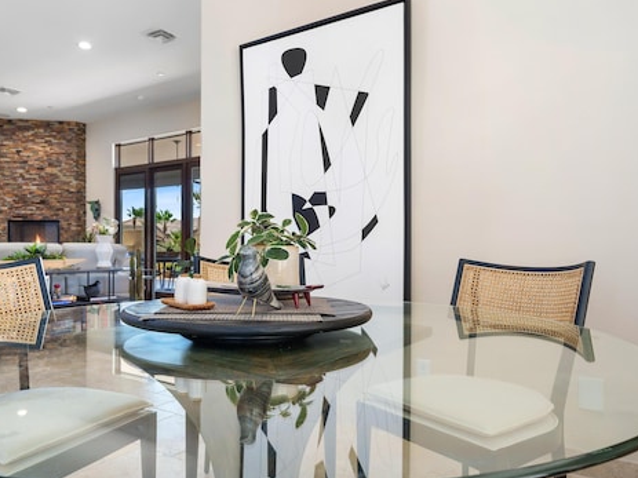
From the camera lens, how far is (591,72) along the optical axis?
2022mm

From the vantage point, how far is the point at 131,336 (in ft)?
3.94

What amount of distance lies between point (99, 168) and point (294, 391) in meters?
9.15

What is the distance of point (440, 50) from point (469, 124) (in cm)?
39

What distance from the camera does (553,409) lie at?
2.29ft

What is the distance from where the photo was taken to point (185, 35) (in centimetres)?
522

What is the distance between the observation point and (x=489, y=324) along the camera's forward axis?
4.72 feet

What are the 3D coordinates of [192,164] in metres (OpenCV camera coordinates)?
(-2.04, -1.19, 7.67)

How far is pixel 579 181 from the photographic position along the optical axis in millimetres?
2037

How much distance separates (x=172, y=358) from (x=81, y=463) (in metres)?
0.42

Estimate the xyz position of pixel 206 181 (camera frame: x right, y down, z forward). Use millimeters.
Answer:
(-745, -378, 3138)

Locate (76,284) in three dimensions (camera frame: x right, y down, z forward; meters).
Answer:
(-2.76, 0.52, 5.33)

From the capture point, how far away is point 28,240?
8615mm

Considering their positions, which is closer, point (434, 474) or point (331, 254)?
point (434, 474)

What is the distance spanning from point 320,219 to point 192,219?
215 inches

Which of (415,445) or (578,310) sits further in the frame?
(578,310)

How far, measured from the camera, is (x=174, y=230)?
7894 mm

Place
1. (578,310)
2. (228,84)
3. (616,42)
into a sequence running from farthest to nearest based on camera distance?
(228,84) → (616,42) → (578,310)

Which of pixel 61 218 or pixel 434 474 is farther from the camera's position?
pixel 61 218

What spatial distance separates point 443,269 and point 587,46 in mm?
1090

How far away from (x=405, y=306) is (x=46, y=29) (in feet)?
16.7

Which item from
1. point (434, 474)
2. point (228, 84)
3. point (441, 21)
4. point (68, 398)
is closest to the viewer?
point (434, 474)

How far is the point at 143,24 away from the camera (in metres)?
4.92
